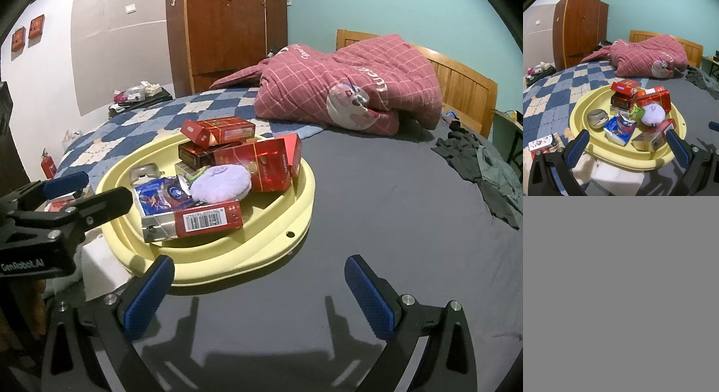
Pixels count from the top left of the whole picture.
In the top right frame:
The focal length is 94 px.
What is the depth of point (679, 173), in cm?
12.7
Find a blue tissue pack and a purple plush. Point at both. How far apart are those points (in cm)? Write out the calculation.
Blue tissue pack: pixel (620, 129), depth ~ 19.1 cm
Purple plush: pixel (652, 115), depth ~ 19.1 cm
Gap in the image plane ~ 7.4 cm
Depth gap = 19.1 - 19.1 = 0.0 cm
Distance = sqrt(gap in the image plane**2 + depth gap**2) = sqrt(7.4**2 + 0.0**2) = 7.4 cm
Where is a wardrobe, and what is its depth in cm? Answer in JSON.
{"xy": [578, 30], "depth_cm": 93.2}
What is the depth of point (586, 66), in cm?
64.2
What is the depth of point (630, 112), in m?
0.233
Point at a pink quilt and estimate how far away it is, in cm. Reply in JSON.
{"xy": [644, 60], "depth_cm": 46.2}
